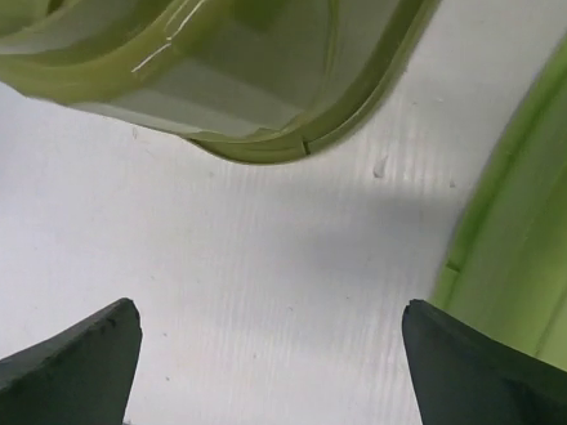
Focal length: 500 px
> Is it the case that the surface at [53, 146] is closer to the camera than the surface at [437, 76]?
No.
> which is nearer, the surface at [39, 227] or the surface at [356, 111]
The surface at [356, 111].
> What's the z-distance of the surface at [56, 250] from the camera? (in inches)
12.9 in.
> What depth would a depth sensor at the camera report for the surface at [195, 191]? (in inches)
11.4 in.
